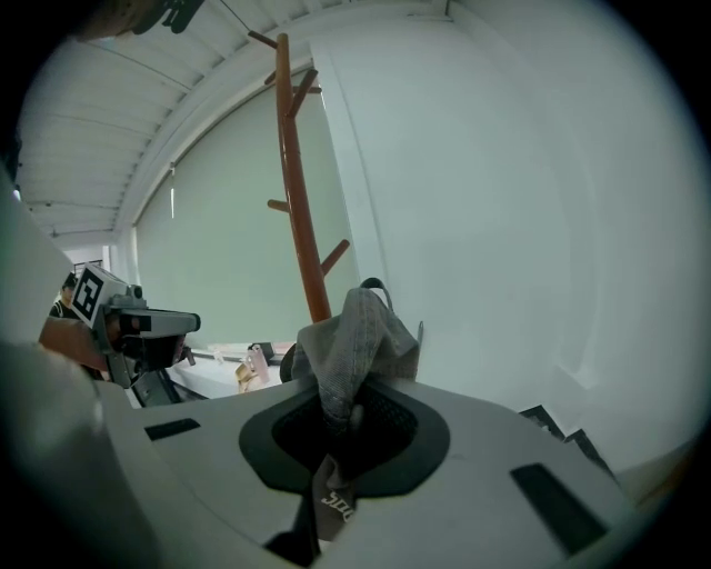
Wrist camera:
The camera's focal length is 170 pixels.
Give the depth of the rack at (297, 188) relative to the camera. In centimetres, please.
22.5 cm
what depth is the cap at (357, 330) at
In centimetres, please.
9.0 cm
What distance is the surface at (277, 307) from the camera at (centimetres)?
95.0 cm
